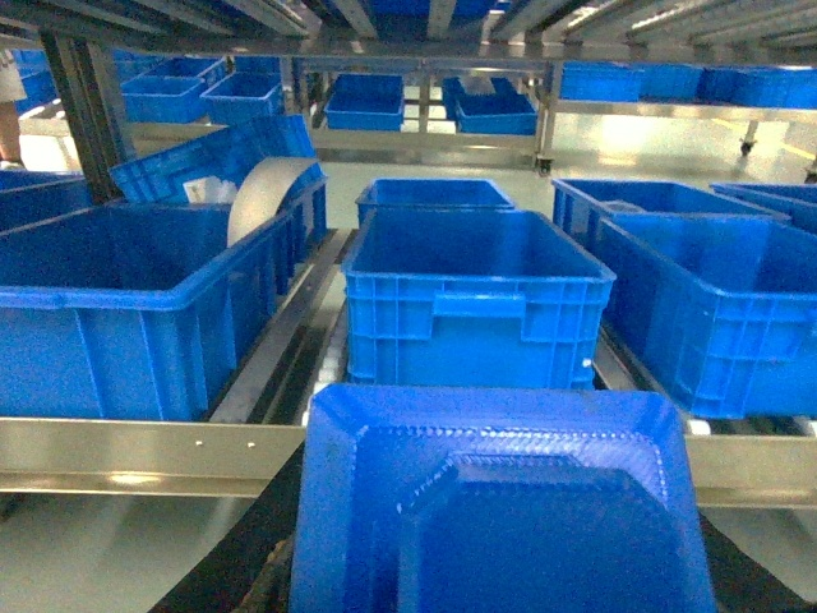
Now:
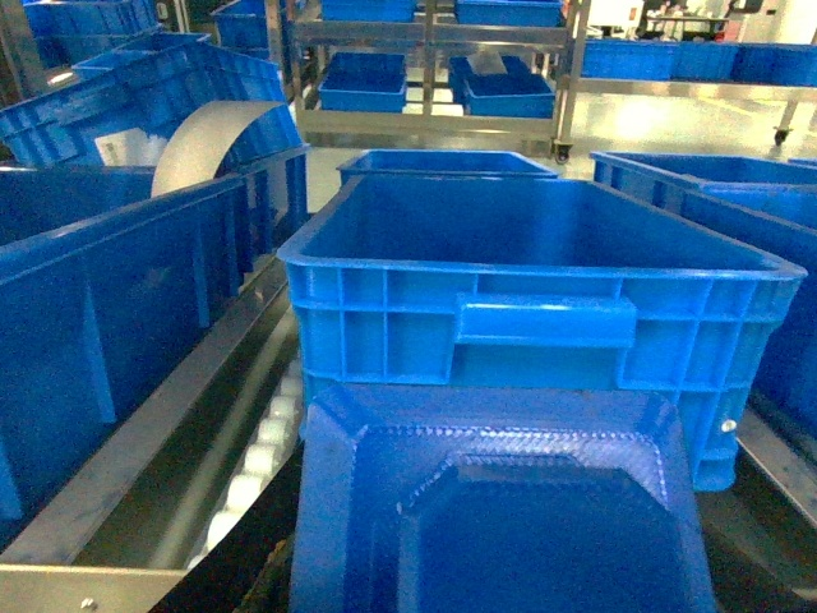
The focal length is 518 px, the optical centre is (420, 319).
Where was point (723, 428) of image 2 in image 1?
[583, 364]
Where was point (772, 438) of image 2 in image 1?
[622, 374]
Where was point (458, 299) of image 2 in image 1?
[435, 293]
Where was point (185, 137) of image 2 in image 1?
[252, 185]
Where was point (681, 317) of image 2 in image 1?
[551, 301]
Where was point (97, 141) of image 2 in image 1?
[185, 185]
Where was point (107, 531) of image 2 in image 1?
[253, 416]
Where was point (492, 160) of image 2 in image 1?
[473, 188]
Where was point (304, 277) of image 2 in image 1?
[355, 283]
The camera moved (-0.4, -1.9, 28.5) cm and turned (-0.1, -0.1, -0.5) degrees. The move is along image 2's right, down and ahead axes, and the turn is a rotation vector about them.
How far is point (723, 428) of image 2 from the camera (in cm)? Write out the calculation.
Same point in image 1: (583, 364)
Lens distortion: small
Without the rotation = (583, 364) rotated by (0.1, 0.1, 0.5) degrees = (584, 365)
Shift in x = 584 - 723 = -139 px
Pixels from centre = 584 - 420 = 164 px
Depth = (focal length * move right - pixels from centre * move ahead) / shift = (518 * (-0.4) - 164 * 28.5) / (-139) = (-207.2 - 4674) / (-139) = -4881.2 / (-139) = 35.1 cm
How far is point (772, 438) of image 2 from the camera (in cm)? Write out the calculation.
Same point in image 1: (622, 374)
Lens distortion: small
Without the rotation = (622, 374) rotated by (0.1, 0.1, 0.5) degrees = (623, 375)
Shift in x = 623 - 772 = -149 px
Pixels from centre = 623 - 420 = 203 px
Depth = (focal length * move right - pixels from centre * move ahead) / shift = (518 * (-0.4) - 203 * 28.5) / (-149) = (-207.2 - 5785.5) / (-149) = -5992.7 / (-149) = 40.2 cm
